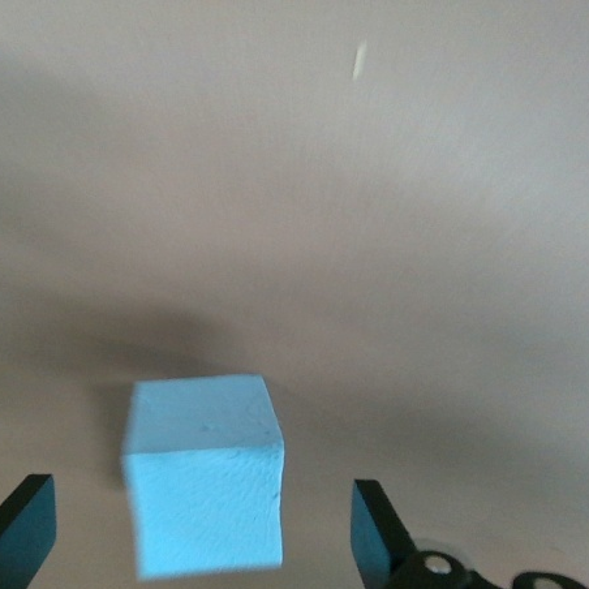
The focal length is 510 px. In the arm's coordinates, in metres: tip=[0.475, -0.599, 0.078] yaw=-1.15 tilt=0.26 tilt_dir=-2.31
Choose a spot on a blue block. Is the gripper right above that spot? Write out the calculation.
Blue block: pixel (205, 476)
Spot straight below the gripper: (204, 509)
Offset right in the image ≈ 0.001 m
Offset up in the image ≈ 0.016 m
Image right, in the arm's axes = (cos(yaw), sin(yaw)) = (cos(-1.15), sin(-1.15)) = (0.408, -0.913)
Image up, in the arm's axes = (-sin(yaw), cos(yaw)) = (0.913, 0.408)
Move = offset right × image right + offset up × image up = 0.001 × (0.408, -0.913) + 0.016 × (0.913, 0.408) = (0.015, 0.006) m
Goal = tip + move = (0.475, -0.599) + (0.015, 0.006) = (0.490, -0.593) m
Distance to move = √(0.015² + 0.006²) = 0.016 m
Lined up (within 0.02 m)? 0.016 < 0.02, so yes
